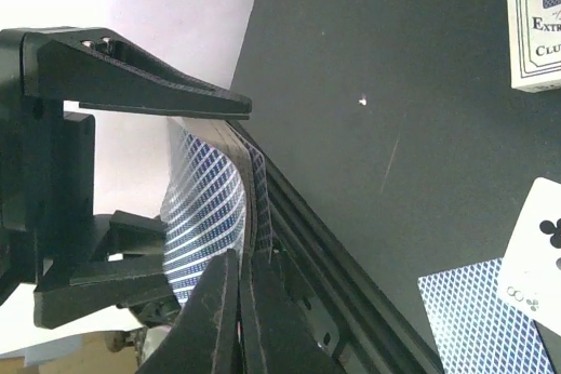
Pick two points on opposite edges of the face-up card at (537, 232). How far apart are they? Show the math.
Actual span ≈ 6.9 cm
Edges: (537, 179), (537, 320)
Span in pixels = 320 − 179 = 141 px
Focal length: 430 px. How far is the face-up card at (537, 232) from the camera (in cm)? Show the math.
Depth = focal length × actual span ÷ span in pixels = 430 × 6.9 ÷ 141 = 21.0 cm
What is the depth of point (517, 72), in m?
0.208
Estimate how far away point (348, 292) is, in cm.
33.2
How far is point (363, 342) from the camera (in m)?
0.308
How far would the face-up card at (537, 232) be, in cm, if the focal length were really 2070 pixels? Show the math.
Depth = focal length × actual span ÷ span in pixels = 2070 × 6.9 ÷ 141 = 101.3 cm
